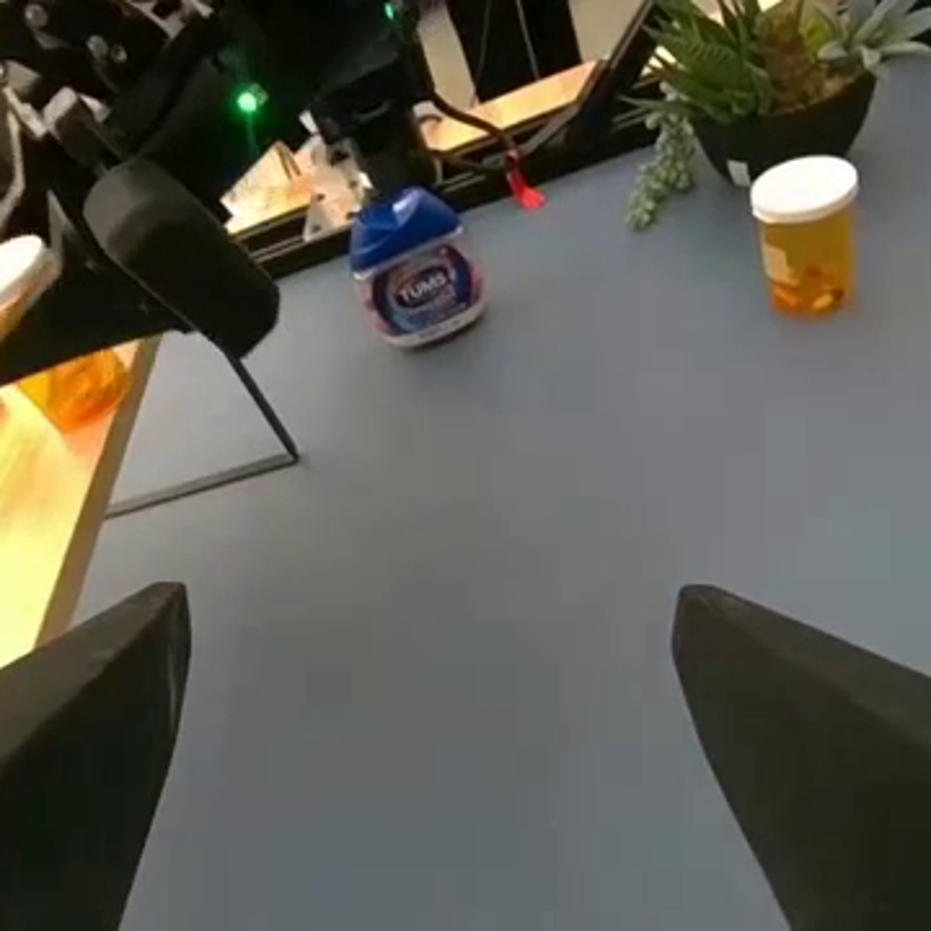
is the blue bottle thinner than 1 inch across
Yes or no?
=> No.
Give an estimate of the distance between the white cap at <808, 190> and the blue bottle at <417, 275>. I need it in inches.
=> 8.2
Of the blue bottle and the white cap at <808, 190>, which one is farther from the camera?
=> blue bottle
